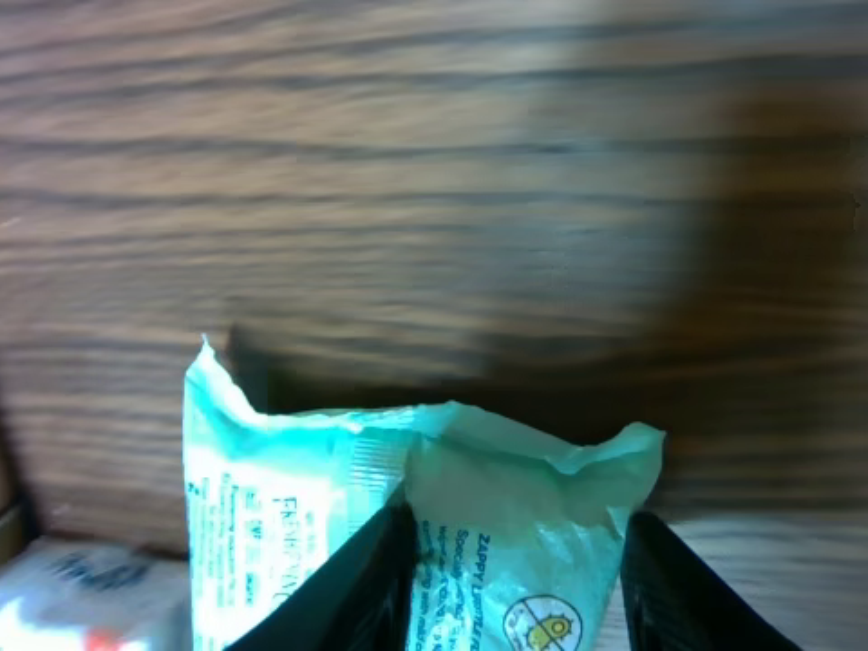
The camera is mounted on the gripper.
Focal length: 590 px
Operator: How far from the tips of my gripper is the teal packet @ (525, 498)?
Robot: 0.012 meters
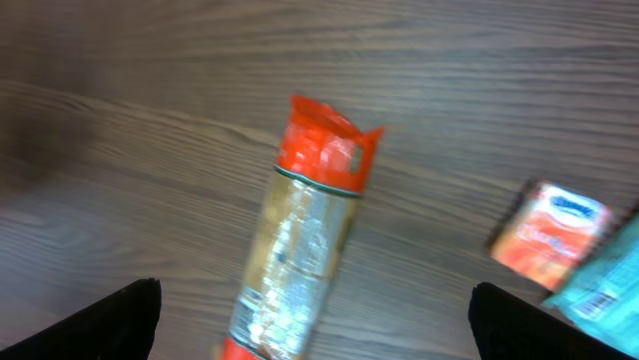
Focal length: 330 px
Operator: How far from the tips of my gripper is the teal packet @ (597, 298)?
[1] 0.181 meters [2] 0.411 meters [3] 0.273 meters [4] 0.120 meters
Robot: [3] 0.273 meters
